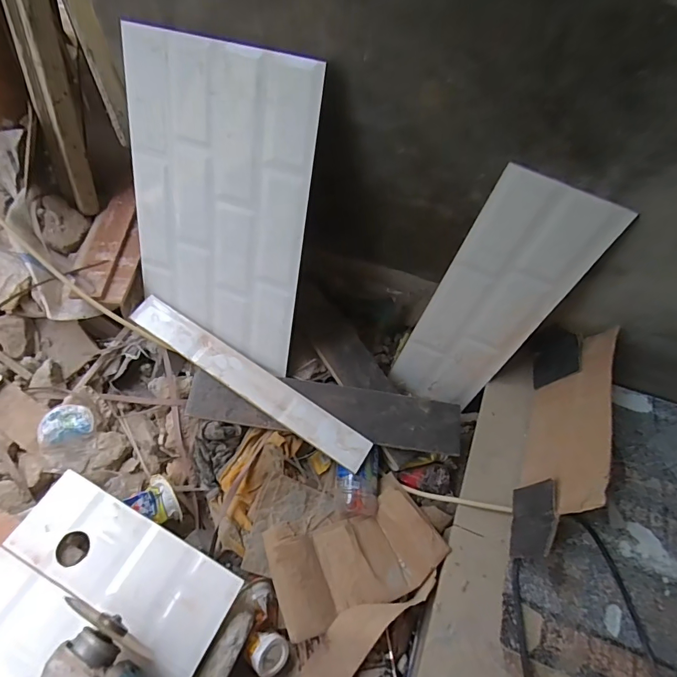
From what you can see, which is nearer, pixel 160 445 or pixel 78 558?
pixel 78 558

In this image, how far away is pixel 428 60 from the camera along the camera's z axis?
0.369 metres

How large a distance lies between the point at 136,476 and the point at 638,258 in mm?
679

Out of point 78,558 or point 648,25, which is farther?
point 78,558

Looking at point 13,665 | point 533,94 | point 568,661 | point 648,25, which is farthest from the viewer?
point 568,661

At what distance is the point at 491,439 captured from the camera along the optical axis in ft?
1.919

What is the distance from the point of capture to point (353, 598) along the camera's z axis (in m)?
0.507

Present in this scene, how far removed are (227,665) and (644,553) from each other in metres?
0.513

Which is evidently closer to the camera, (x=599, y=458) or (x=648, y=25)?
(x=648, y=25)

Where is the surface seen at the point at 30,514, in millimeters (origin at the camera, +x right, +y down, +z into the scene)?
(-353, 201, 472)

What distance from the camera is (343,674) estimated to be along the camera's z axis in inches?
18.37

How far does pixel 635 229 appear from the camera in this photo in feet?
1.365

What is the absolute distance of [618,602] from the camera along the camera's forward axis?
49.3 cm

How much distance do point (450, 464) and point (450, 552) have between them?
0.511 feet

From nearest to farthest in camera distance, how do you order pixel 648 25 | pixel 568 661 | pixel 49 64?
1. pixel 648 25
2. pixel 568 661
3. pixel 49 64

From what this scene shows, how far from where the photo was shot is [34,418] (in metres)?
0.590

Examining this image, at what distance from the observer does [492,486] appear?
1.805 ft

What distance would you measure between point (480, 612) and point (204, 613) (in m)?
0.317

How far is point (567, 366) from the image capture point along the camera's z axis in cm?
56.0

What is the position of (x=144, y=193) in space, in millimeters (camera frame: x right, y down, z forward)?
(-257, -192, 547)

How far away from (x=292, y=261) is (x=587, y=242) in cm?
32.7

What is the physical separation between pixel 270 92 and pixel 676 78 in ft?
1.152

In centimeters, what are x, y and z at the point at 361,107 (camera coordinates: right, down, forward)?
(2.4, -24.0, 42.9)
